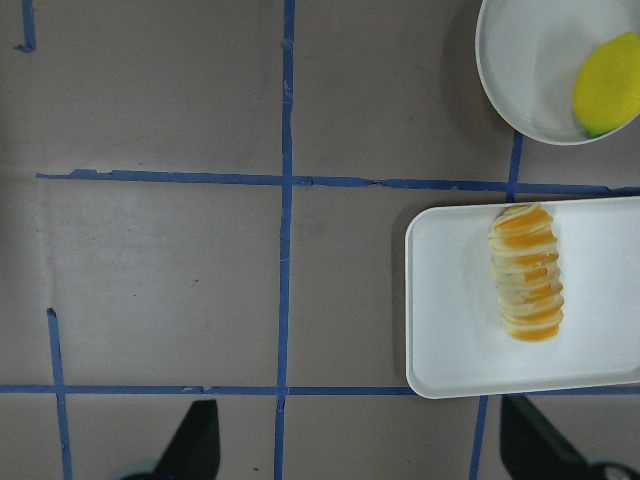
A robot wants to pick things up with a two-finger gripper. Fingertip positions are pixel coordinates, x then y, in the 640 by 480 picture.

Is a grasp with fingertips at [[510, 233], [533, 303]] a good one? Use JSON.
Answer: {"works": false, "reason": "too_narrow"}

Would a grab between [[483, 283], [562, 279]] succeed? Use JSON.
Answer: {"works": true}

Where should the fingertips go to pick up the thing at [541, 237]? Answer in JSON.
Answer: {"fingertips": [[483, 278], [560, 259]]}

